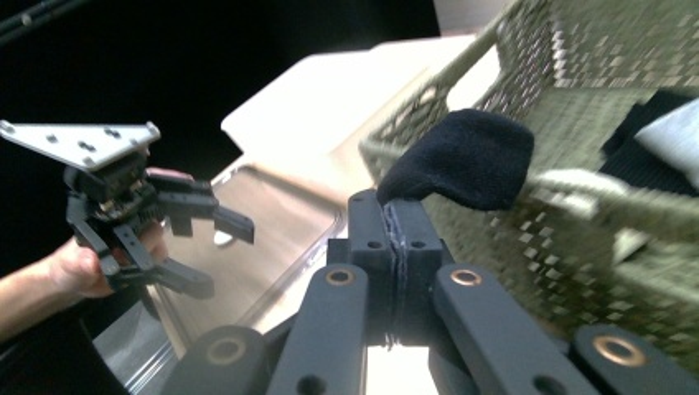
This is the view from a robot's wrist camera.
Not the pixel distance, the real one: how far is the basket wall at (577, 221) from pixel (88, 124) in mm? Roughly is fine.
1313 mm
Pixel (437, 336) is how far from the camera in mm? Roughly is fine.
74 mm
Determine whether the basket wall at (577, 221) is positioned at a distance of less than 300 mm from the camera.
Yes
distance from the black sock at (462, 160) to pixel (594, 120) in mm? Roughly is fine.
287 mm
How far does pixel (116, 50) sit from pixel (437, 336) in mm? Roughly is fine.
1346 mm
